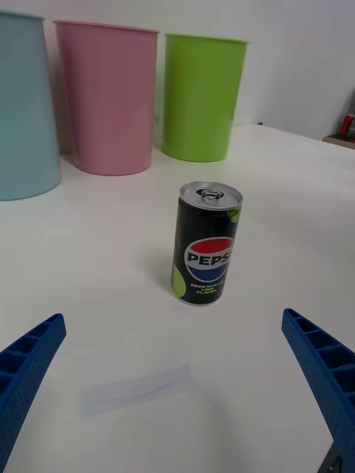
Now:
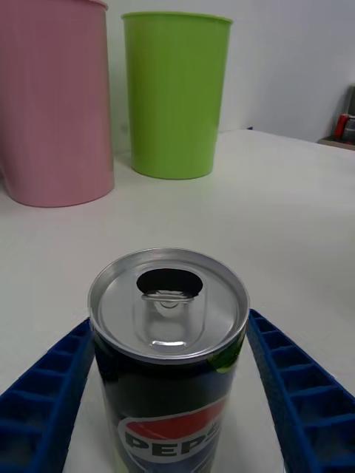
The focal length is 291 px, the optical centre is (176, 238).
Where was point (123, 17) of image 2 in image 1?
[165, 35]
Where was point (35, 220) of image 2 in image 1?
[99, 183]
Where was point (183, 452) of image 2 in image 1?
[212, 263]
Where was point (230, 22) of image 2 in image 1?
[246, 43]
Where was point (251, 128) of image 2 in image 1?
[260, 123]
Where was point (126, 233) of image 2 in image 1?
[164, 195]
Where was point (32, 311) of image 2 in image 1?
[113, 232]
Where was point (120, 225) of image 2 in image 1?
[159, 189]
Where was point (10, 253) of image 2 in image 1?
[89, 202]
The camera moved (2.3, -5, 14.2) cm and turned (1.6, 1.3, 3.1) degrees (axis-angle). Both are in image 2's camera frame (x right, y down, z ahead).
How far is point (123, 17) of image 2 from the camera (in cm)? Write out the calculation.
Same point in image 1: (165, 35)
Lens distortion: small
Without the rotation = (165, 35) rotated by (-1.6, -1.3, -3.1) degrees = (148, 48)
Disparity in y = 48 − 17 = 31 px
Pixels from centre = 48 − 238 = -190 px
Depth = (focal length × move down − pixels from centre × move ahead) / disparity = (291 × (-5) − (-190) × 14.2) / 31 = (-1455 − (-2698)) / 31 = 1243 / 31 = 40.1 cm
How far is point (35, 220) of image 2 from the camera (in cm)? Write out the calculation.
Same point in image 1: (99, 183)
Lens distortion: small
Without the rotation = (99, 183) rotated by (-1.6, -1.3, -3.1) degrees = (90, 195)
Disparity in x = 90 − 35 = 55 px
Pixels from centre = 90 − 176 = -86 px
Depth = (focal length × move right − pixels from centre × move ahead) / disparity = (291 × 2.3 − (-86) × 14.2) / 55 = (669.3 − (-1221.2)) / 55 = 1890.5 / 55 = 34.4 cm
